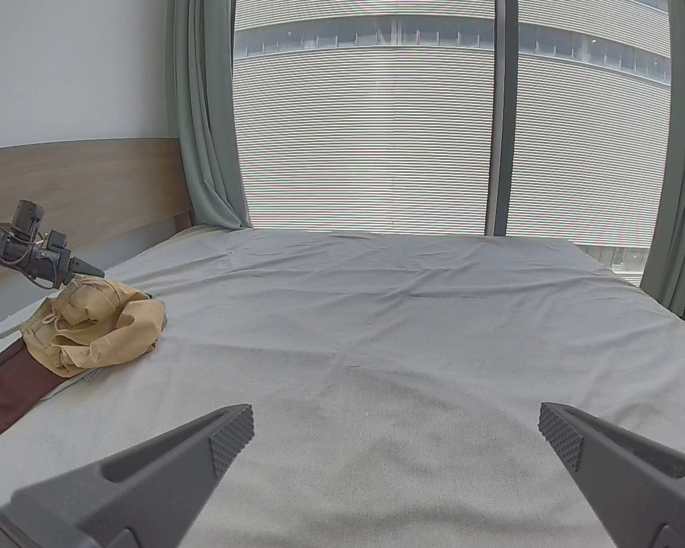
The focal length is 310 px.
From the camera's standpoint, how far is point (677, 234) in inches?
37.78

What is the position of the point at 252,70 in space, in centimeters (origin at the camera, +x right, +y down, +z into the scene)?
(-49.5, -102.3, 138.6)

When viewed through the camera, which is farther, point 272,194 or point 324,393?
point 272,194

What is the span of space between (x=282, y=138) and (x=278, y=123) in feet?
0.26

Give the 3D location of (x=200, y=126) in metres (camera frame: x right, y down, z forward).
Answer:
(-0.717, -0.701, 1.371)

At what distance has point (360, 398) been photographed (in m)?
0.48

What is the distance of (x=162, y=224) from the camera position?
144.1 centimetres

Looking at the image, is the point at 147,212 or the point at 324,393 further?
the point at 147,212

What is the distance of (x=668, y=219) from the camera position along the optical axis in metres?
0.97

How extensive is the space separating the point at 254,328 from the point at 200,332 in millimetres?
126

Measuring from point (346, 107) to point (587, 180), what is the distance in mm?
1257

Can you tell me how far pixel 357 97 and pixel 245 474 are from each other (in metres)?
1.51

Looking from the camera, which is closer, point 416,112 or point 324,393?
point 324,393

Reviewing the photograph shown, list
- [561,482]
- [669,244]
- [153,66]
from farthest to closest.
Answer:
[153,66]
[669,244]
[561,482]

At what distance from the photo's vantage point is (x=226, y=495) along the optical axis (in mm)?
330

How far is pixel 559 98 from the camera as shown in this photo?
42.38 inches

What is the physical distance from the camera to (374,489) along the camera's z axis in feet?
1.08

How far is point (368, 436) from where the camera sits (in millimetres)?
407

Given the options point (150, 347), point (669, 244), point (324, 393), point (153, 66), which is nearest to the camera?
point (324, 393)

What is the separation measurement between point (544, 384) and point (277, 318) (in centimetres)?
57.3

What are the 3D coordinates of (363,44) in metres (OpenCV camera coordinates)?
(0.064, -1.107, 1.266)

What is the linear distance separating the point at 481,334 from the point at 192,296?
757 millimetres

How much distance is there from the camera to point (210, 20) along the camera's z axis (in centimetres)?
118.7
